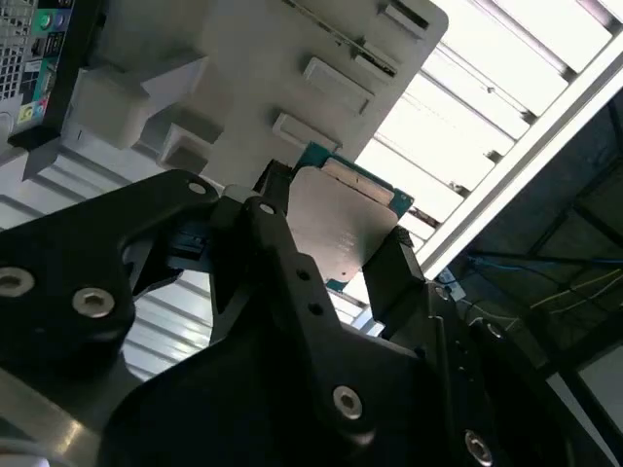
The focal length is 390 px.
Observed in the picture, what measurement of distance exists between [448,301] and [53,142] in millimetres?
324

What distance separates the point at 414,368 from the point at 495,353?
0.106 ft

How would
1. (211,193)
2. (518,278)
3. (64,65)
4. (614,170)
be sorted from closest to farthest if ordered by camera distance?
(211,193), (64,65), (614,170), (518,278)

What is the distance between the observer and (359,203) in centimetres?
14.4

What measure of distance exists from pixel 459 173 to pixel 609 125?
107.5cm

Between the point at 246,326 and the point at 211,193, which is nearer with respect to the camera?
the point at 246,326

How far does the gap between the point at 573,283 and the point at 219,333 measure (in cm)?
160.4

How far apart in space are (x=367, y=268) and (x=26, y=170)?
0.920 ft

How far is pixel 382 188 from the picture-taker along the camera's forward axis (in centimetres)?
14.3

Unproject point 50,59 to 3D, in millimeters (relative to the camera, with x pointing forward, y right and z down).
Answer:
(270, -184, -121)

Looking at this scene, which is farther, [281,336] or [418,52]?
[418,52]

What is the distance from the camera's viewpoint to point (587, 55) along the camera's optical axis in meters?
0.291

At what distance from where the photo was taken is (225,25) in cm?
27.9

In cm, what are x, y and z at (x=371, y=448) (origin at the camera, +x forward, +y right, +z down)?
(6.3, 1.0, 3.6)

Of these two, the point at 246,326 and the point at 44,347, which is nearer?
the point at 44,347

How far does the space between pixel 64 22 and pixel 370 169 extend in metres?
0.253

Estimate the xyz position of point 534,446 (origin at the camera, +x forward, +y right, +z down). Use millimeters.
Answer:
(87, 52, 49)

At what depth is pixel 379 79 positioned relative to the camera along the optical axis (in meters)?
0.294

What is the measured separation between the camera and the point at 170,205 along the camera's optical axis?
0.095 meters

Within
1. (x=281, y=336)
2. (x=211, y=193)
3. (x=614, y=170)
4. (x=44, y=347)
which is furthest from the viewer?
(x=614, y=170)

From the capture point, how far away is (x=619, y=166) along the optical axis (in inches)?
44.95

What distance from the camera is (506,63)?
294mm

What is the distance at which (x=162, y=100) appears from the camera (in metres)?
0.235
